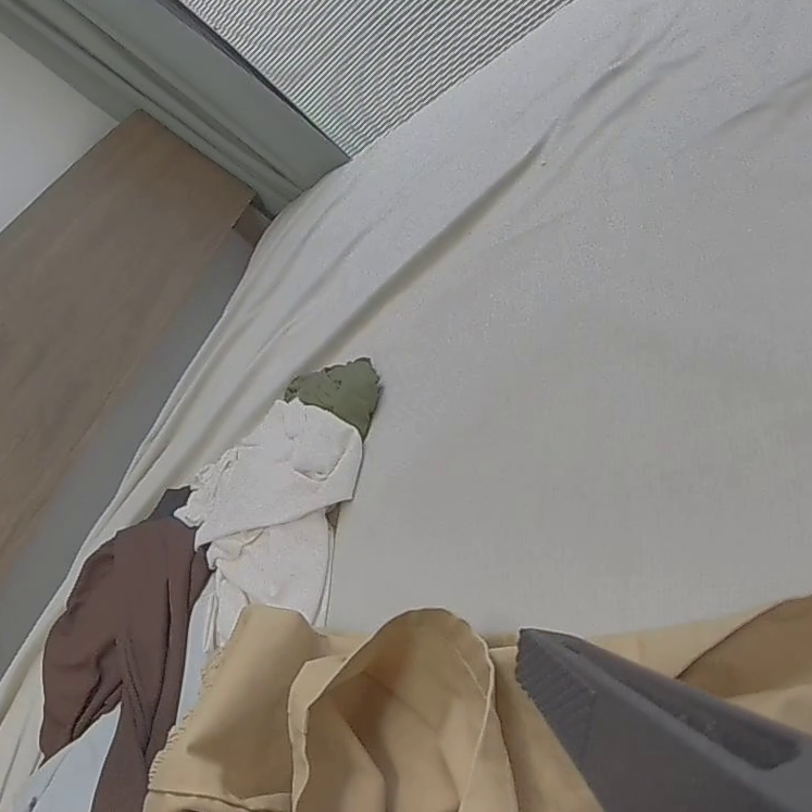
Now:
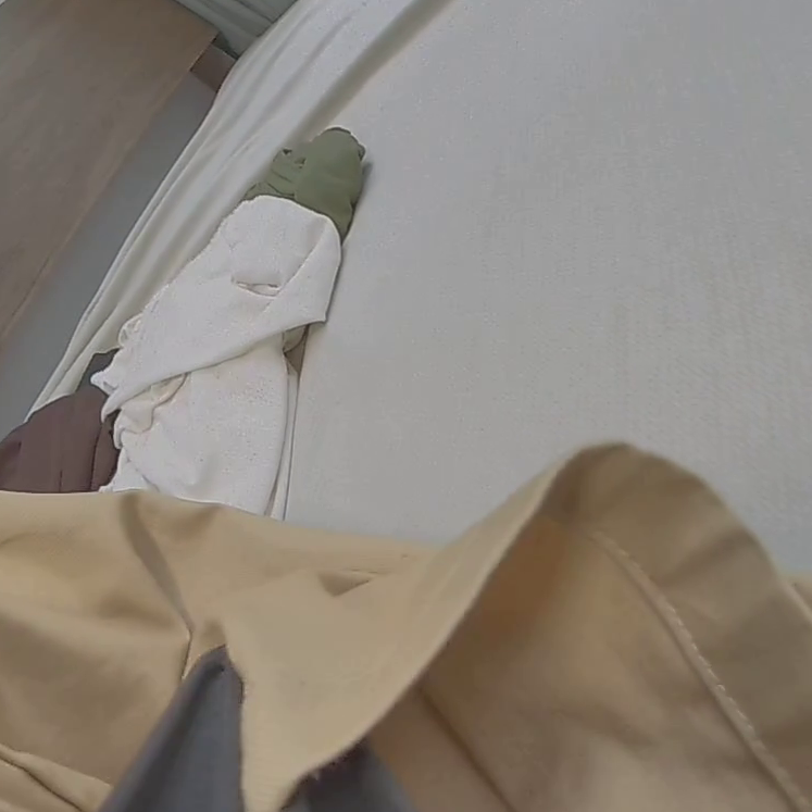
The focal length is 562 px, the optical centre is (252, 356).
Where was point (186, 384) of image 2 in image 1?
[265, 533]
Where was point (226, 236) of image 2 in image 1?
[282, 426]
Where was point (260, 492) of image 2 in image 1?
[311, 605]
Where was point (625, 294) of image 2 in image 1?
[504, 512]
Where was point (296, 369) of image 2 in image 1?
[333, 528]
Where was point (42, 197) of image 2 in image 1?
[107, 339]
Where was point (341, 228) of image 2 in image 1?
[363, 435]
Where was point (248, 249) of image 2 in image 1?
[303, 445]
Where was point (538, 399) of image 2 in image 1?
[459, 561]
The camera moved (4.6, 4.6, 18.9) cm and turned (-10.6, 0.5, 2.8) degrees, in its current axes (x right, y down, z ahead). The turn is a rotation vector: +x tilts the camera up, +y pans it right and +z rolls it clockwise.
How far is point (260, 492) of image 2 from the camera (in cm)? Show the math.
In image 1: (311, 605)
Lens distortion: too large to triangulate
Depth ≈ 23.3 cm
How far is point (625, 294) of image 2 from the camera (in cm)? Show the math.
In image 1: (504, 512)
Lens distortion: too large to triangulate
Depth ≈ 14.6 cm
